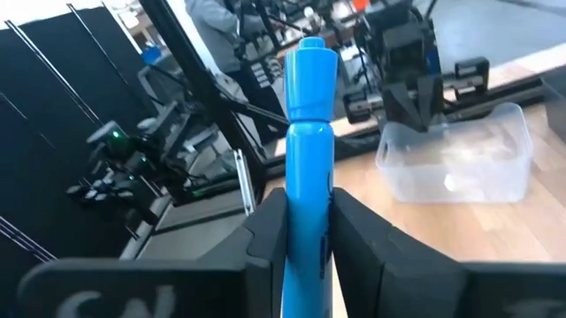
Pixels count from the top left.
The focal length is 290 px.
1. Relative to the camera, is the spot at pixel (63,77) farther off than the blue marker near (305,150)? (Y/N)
Y.
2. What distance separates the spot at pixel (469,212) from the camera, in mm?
410 mm.
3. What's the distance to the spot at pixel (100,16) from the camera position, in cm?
241.2 cm.
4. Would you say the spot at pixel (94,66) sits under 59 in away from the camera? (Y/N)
N.
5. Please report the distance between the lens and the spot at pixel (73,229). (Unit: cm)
186.1 cm.
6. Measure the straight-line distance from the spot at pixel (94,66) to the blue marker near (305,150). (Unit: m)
2.767 m.
